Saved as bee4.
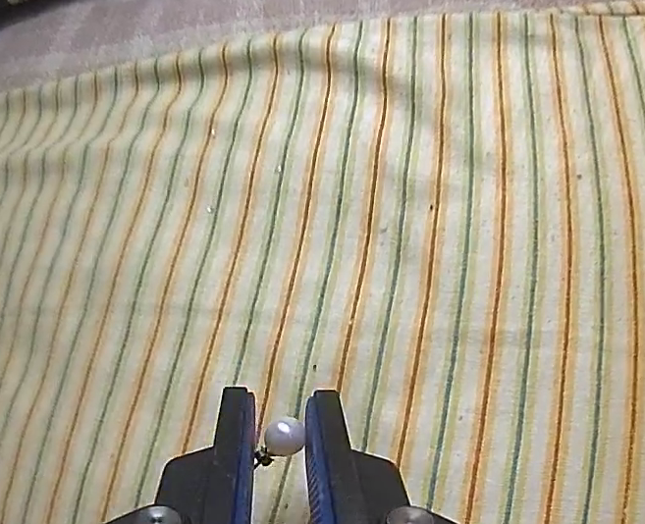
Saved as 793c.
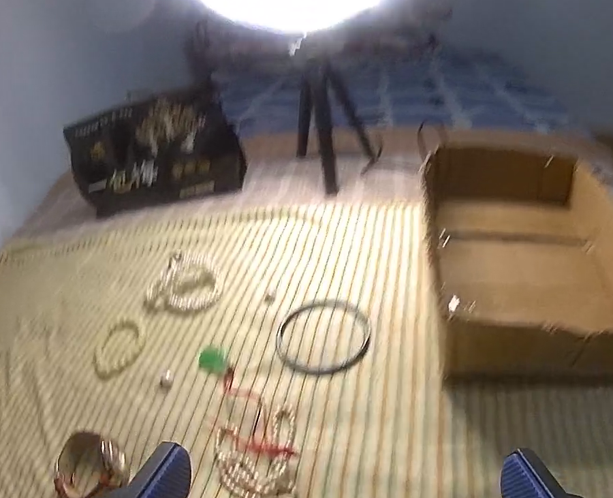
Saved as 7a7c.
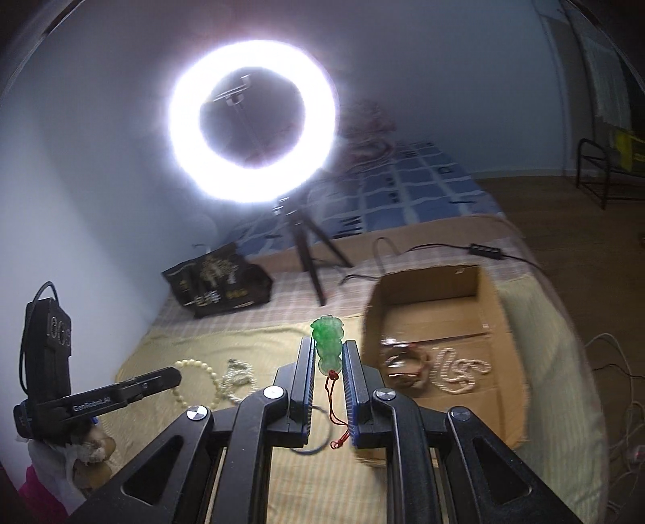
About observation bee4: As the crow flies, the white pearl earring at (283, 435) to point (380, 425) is 0.029 metres.
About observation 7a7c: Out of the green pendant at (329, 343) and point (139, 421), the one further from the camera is point (139, 421).
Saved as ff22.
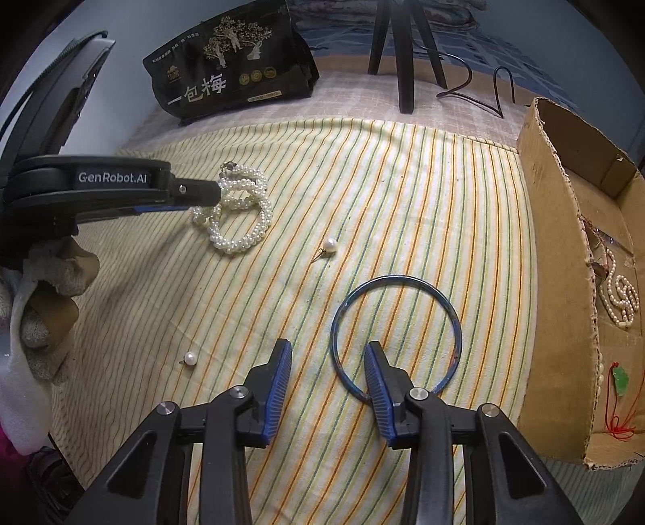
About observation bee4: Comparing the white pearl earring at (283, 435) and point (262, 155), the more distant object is point (262, 155).
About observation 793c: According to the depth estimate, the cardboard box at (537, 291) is 0.306 metres from the camera.
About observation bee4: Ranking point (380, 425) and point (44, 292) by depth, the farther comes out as point (44, 292).
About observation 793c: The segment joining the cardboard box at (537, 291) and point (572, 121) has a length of 0.621 metres.
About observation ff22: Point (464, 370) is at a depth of 0.109 metres.
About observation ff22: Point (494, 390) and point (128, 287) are 0.285 metres apart.
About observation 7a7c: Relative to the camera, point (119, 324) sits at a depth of 0.513 metres.
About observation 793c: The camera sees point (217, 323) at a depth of 0.340 metres.
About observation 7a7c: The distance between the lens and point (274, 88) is 0.262 metres.
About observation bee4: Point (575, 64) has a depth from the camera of 0.174 metres.
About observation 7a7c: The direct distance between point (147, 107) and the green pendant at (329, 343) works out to 1.055 metres.
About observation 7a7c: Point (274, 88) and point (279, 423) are 0.372 metres apart.
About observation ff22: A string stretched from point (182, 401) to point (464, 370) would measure 0.170 metres.
